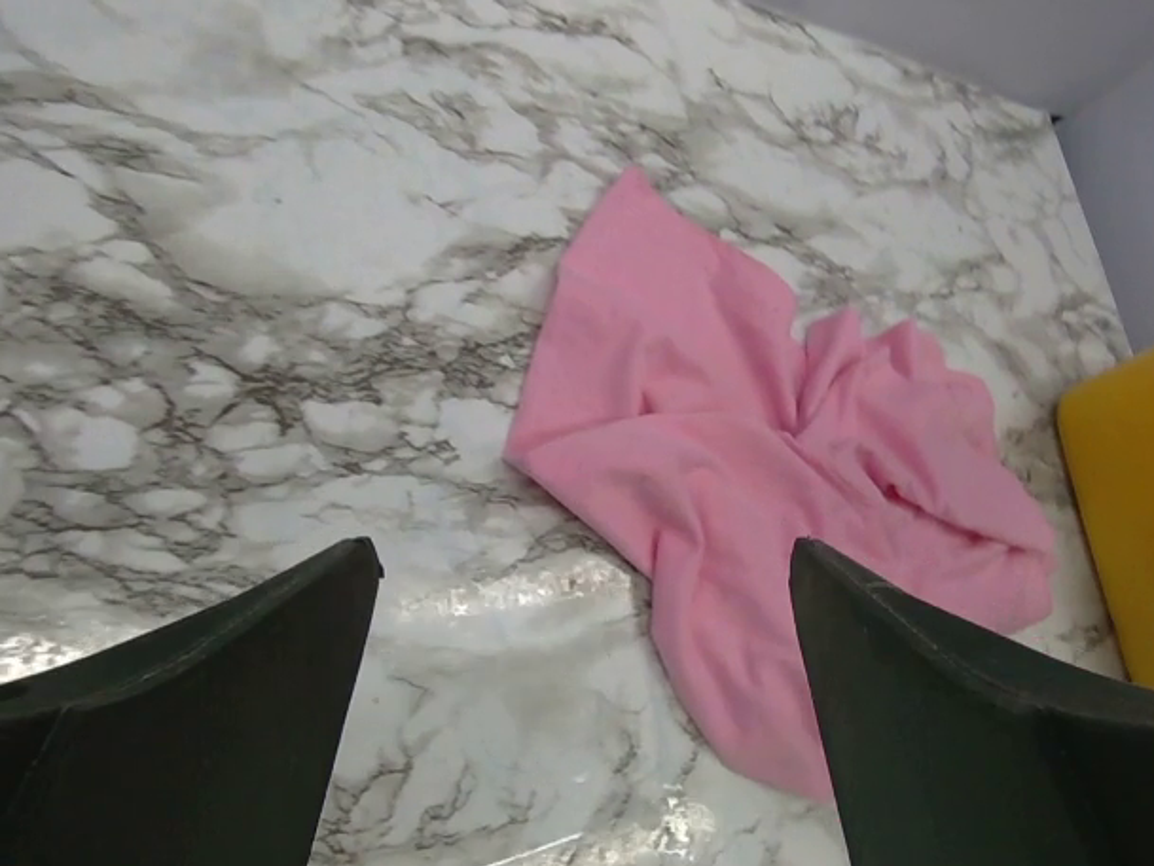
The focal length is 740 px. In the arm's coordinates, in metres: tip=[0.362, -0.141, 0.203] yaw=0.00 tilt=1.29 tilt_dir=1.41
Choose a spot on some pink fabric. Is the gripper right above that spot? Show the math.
Pink fabric: at (709, 440)
Spot straight below the gripper: (378, 654)
Gap right in the image ≈ 0.155 m
Gap up in the image ≈ 0.117 m
Image right, in the arm's axes = (cos(yaw), sin(yaw)) = (cos(0.00), sin(0.00)) = (1.000, 0.000)
Image up, in the arm's axes = (-sin(yaw), cos(yaw)) = (0.000, 1.000)
Move = gap right × image right + gap up × image up = 0.155 × (1.000, 0.000) + 0.117 × (0.000, 1.000) = (0.155, 0.117) m
Target = tip + move = (0.362, -0.141) + (0.155, 0.117) = (0.517, -0.024) m
Length of the move = √(0.155² + 0.117²) = 0.194 m
Lined up (within 0.02 m)? 0.194 ≥ 0.02, so no
